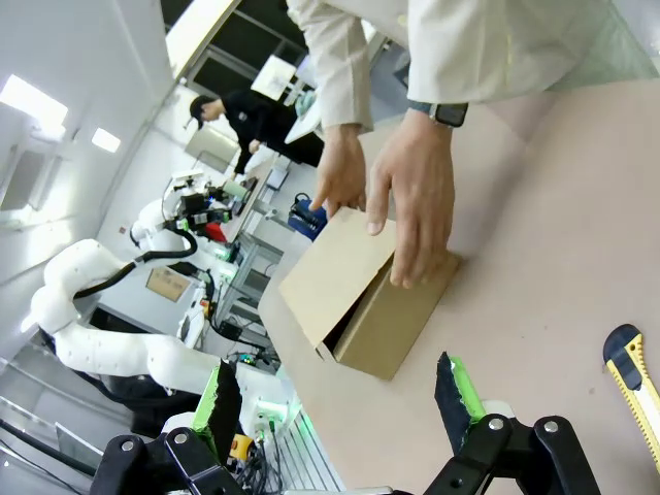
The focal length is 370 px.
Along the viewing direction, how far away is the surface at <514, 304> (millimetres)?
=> 353 millimetres.
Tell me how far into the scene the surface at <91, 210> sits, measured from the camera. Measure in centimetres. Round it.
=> 448 centimetres.
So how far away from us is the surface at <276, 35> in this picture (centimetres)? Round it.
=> 556 centimetres.
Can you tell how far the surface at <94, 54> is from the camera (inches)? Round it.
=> 91 inches.
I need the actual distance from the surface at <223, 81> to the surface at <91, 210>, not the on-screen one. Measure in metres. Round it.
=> 2.92 metres.
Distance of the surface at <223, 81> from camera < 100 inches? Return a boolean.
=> False
